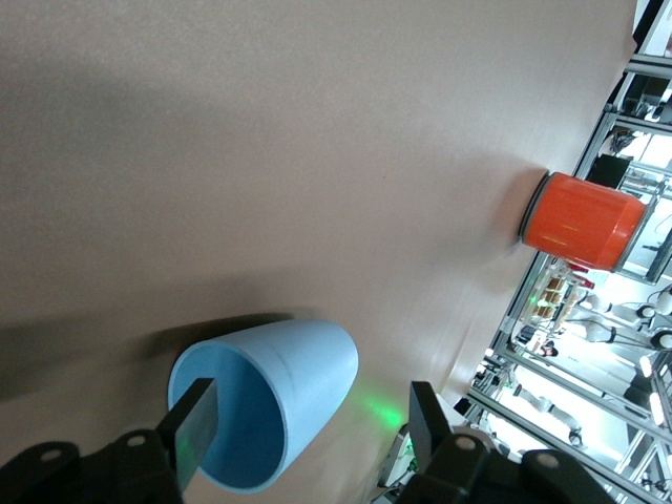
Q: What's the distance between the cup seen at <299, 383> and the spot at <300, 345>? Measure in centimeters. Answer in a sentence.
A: The distance from the cup seen at <299, 383> to the spot at <300, 345> is 2.5 cm.
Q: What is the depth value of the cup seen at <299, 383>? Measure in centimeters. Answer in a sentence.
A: Judging by eye, the cup seen at <299, 383> is 19.9 cm from the camera.
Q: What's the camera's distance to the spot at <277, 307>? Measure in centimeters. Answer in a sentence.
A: The spot at <277, 307> has a depth from the camera of 27.4 cm.
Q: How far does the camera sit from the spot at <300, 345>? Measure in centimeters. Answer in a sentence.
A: The distance between the lens and the spot at <300, 345> is 22.0 cm.
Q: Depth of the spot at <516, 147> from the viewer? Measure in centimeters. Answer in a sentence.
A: The camera sees the spot at <516, 147> at a depth of 60.3 cm.
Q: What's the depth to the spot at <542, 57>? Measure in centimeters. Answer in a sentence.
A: The estimated depth of the spot at <542, 57> from the camera is 52.4 cm.
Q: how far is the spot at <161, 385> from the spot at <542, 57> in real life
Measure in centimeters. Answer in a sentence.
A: The real-world distance between the spot at <542, 57> and the spot at <161, 385> is approximately 57.5 cm.
